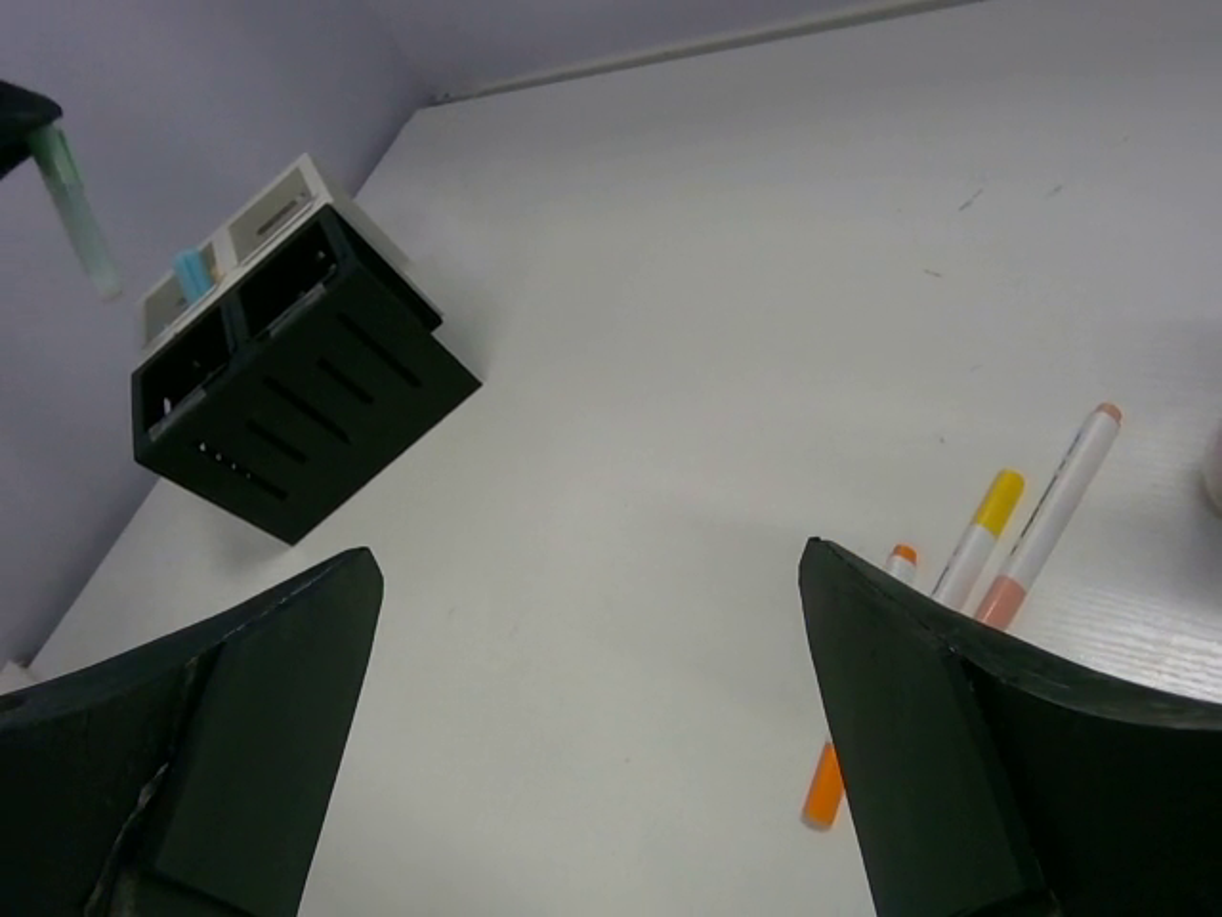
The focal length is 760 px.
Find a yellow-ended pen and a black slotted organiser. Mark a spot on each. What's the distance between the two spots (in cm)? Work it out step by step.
Yellow-ended pen: pixel (982, 533), depth ≈ 31.7 cm
Black slotted organiser: pixel (298, 386), depth ≈ 47.9 cm
Gap in the image plane ≈ 36.5 cm
Depth gap = 47.9 − 31.7 = 16.2 cm
Straight-line distance = √(gap in the image plane² + depth gap²) = √(36.5² + 16.2²) = 39.9 cm
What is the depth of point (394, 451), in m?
0.543
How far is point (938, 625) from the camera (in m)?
0.097
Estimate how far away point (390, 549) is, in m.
0.501
